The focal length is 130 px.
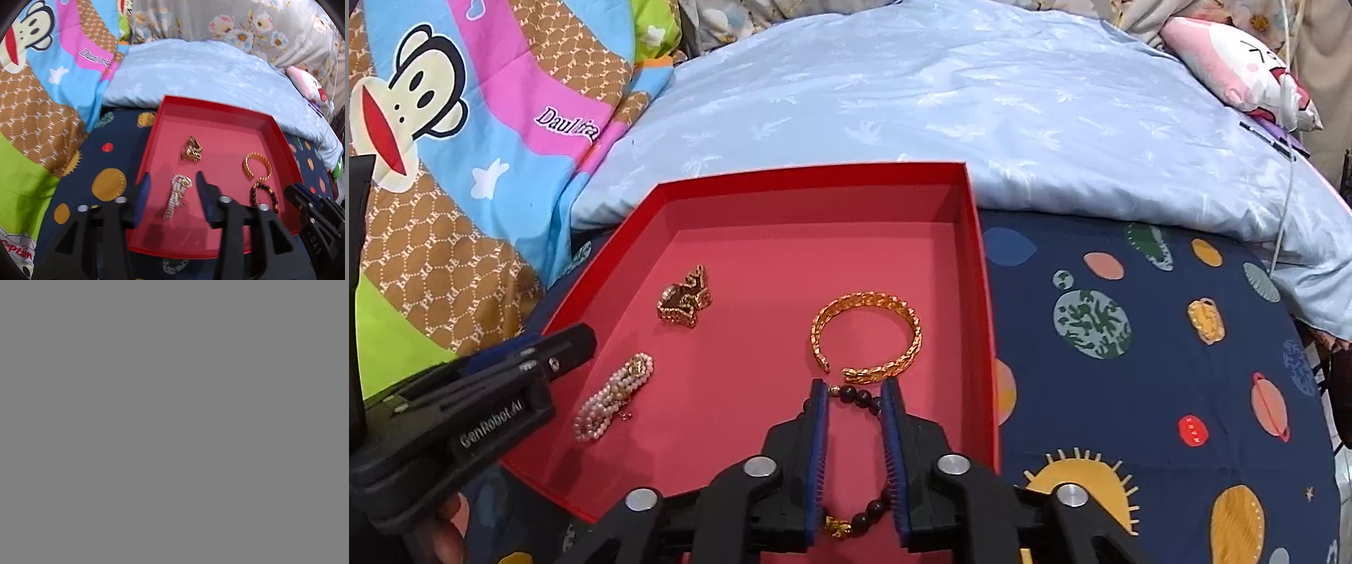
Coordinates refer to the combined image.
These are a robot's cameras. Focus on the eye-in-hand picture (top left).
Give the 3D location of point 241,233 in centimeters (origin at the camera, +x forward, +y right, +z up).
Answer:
(4.6, 3.4, -4.5)

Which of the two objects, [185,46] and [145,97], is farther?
[185,46]

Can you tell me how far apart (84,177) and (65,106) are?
0.524ft

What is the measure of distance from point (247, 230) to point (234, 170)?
3.98 inches

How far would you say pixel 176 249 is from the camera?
116mm

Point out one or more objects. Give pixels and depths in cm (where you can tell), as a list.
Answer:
- pearl bracelet (176,198)
- shallow red tray (215,123): 26.7 cm
- light blue quilt (204,75): 36.3 cm
- dark bead bracelet (253,191)
- gold open bangle (246,165)
- cartoon monkey blanket (43,86)

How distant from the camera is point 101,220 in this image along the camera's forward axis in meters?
0.06

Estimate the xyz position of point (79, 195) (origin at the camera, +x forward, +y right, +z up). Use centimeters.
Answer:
(14.8, -13.9, -8.2)

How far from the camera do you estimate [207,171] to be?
0.19 metres

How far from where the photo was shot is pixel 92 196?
0.15 meters

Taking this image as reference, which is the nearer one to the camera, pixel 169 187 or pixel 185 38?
pixel 169 187

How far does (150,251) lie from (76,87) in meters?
0.33

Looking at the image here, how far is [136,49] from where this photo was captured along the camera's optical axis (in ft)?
1.79

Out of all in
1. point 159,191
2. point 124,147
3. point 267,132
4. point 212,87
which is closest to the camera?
point 159,191

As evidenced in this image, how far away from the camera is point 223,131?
0.829 feet

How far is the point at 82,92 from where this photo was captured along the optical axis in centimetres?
22.6

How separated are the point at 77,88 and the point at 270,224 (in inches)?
14.21

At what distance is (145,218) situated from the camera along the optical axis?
140 millimetres
